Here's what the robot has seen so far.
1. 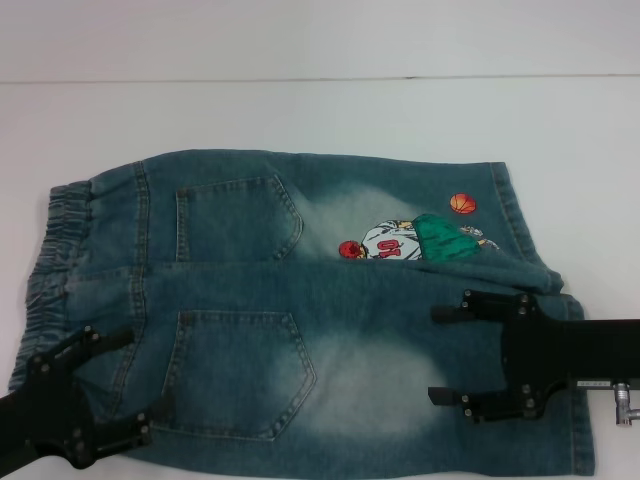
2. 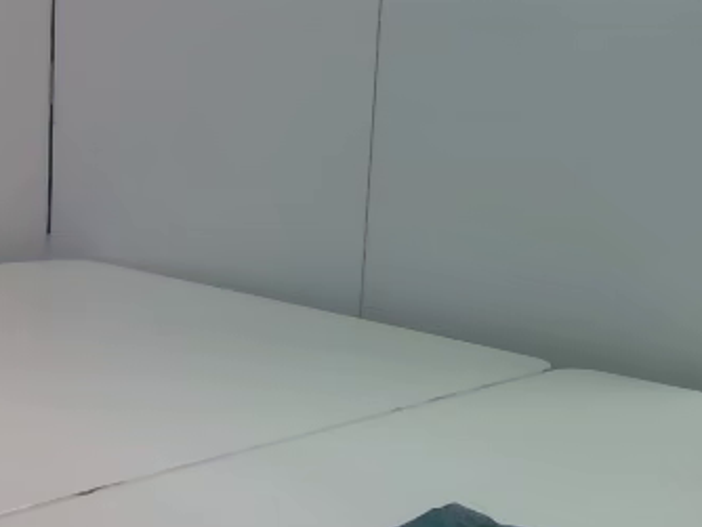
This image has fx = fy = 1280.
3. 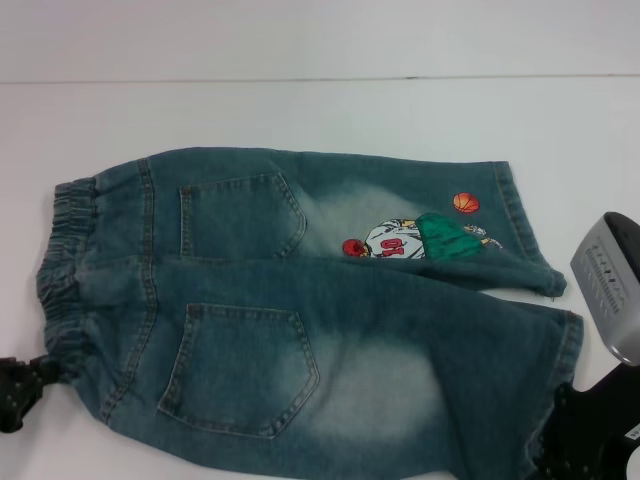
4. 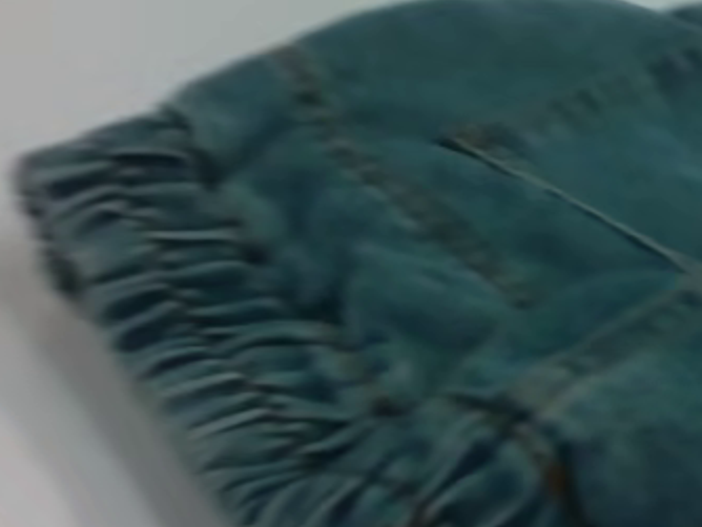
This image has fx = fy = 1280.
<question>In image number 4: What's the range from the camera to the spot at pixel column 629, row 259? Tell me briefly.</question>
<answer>I'd estimate 13.2 in.</answer>
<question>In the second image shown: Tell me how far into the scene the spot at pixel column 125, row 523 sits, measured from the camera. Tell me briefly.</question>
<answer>The depth is 24.6 in.</answer>
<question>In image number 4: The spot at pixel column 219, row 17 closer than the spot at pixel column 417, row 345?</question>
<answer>No</answer>
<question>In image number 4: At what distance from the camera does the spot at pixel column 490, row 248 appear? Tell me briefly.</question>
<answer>It's roughly 13.0 in from the lens.</answer>
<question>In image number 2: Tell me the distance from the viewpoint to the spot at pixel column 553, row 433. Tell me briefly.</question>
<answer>It's 32.5 in away.</answer>
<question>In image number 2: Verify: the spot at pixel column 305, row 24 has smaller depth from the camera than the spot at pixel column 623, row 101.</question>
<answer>No</answer>
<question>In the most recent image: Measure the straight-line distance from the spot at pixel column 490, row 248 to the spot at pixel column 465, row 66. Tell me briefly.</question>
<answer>Straight line: 3.5 in.</answer>
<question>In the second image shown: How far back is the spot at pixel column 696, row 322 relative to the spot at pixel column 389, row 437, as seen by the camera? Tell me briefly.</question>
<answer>Depth difference is 8.6 in.</answer>
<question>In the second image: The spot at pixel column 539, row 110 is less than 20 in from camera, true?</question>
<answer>No</answer>
